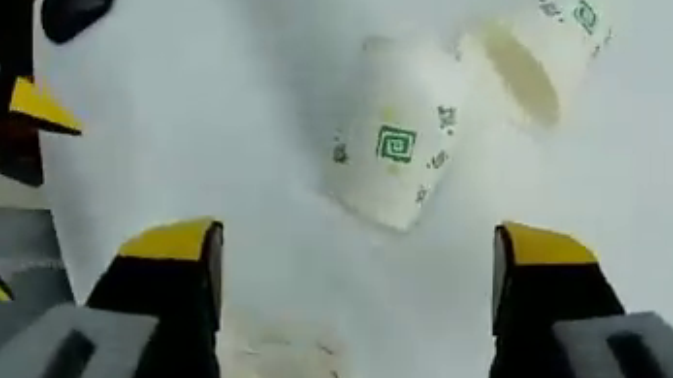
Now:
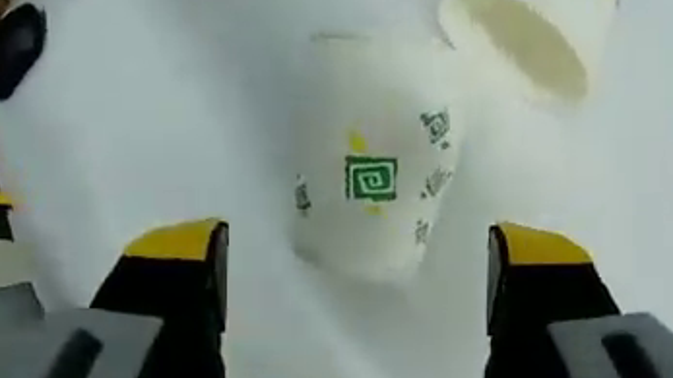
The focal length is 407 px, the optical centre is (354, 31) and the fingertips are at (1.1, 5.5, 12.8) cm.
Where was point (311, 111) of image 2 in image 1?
[351, 90]
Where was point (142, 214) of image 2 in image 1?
[185, 161]
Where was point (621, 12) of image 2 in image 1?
[597, 65]
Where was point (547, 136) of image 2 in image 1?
[524, 151]
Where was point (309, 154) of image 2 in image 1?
[351, 120]
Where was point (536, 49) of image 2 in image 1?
[525, 81]
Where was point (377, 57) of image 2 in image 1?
[411, 57]
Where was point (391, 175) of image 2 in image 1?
[409, 145]
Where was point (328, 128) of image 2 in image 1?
[367, 103]
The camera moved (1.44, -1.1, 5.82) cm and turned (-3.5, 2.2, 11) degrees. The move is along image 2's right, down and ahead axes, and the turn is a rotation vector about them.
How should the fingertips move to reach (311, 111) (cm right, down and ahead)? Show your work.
Same point in image 1: (351, 90)
Lens distortion: small
With the camera's turn undone = (351, 90) rotated by (3.5, -2.2, -11) degrees = (344, 66)
Shift in y = 66 - 111 = -45 px
Pixels from centre = 66 - 31 = 35 px
Depth = (focal length * move down - pixels from centre * move ahead) / shift = (407 * (-1.1) - 35 * 5.82) / (-45) = (-447.7 - 203.7) / (-45) = -651.4 / (-45) = 14.5 cm
Right of the camera = (x - centre x) * depth / focal length = (311 - 354) * 14.5 / 407 = -1.5 cm
Down from the camera = (y - centre y) * depth / focal length = (111 - 31) * 14.5 / 407 = 2.9 cm
From the fingertips = (right, down, depth) - fingertips = (-1.5, 2.9, 14.5) - (1.1, 5.5, 12.8) = (-2.6, -2.6, 1.7) cm
Would the fingertips close on that exact spot? no
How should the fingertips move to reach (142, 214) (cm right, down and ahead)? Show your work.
Same point in image 1: (185, 161)
Lens distortion: too large to triangulate
Depth: about 19.8 cm
Right of the camera: about -12.4 cm
Down from the camera: about 10.7 cm
From the fingertips = (right, down, depth) - fingertips = (-12.4, 10.7, 19.8) - (1.1, 5.5, 12.8) = (-13.5, 5.2, 7.0) cm
Would the fingertips close on that exact spot? no
